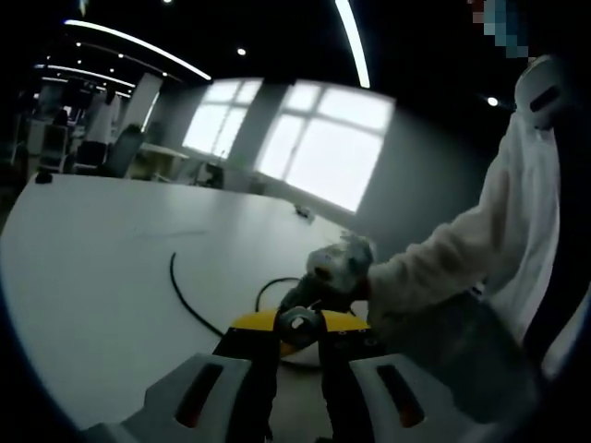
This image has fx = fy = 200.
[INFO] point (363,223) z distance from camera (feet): 7.8
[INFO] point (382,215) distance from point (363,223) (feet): 0.9
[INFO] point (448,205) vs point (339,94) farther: point (339,94)
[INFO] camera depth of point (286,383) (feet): 0.7
